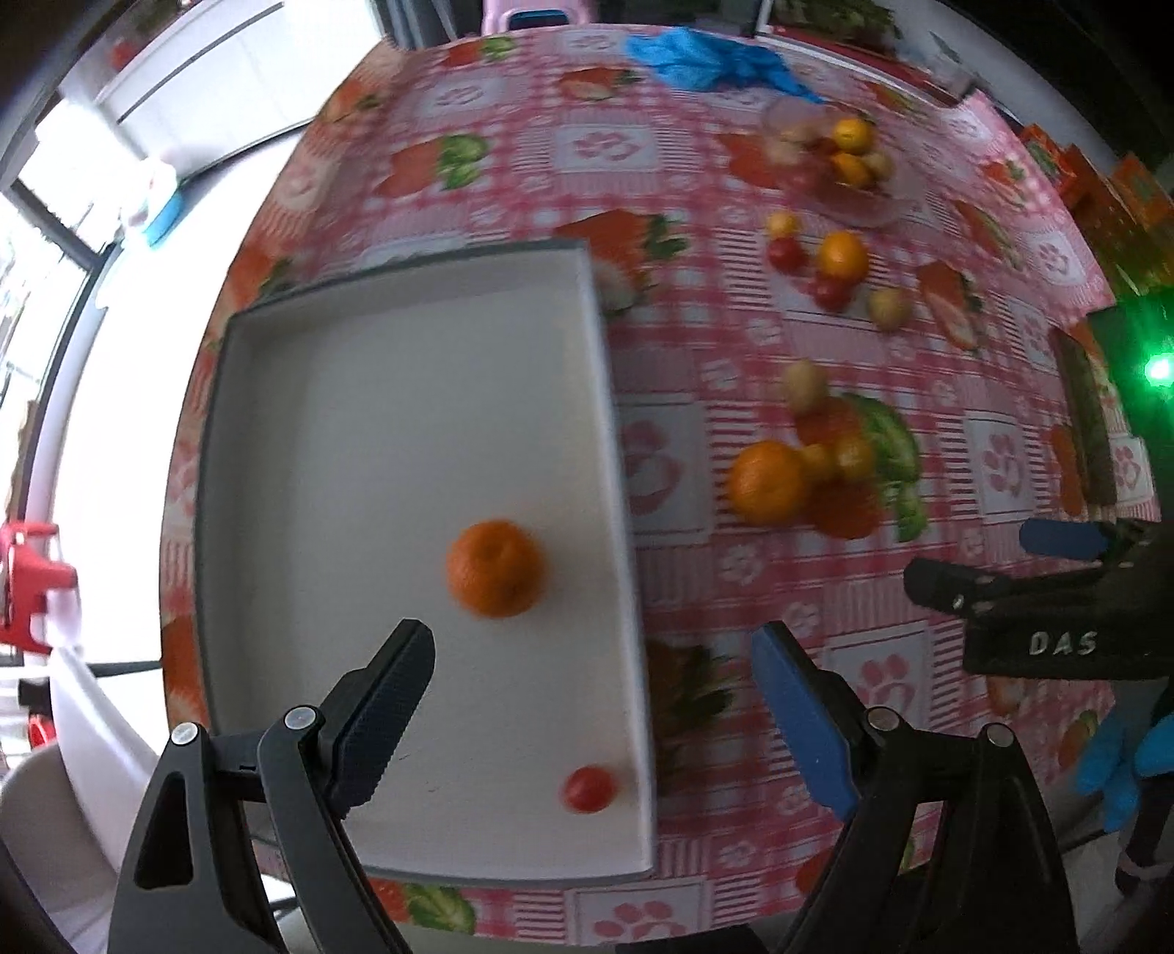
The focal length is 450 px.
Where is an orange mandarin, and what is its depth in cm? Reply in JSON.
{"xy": [495, 567], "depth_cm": 17.0}
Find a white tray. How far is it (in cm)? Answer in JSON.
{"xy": [308, 439], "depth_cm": 21.4}
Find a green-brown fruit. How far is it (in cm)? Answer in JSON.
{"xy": [805, 384], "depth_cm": 20.5}
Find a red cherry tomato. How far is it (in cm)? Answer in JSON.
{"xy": [588, 787], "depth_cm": 16.9}
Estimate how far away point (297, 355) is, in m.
0.22
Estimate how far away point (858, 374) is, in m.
0.23
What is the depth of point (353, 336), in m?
0.23
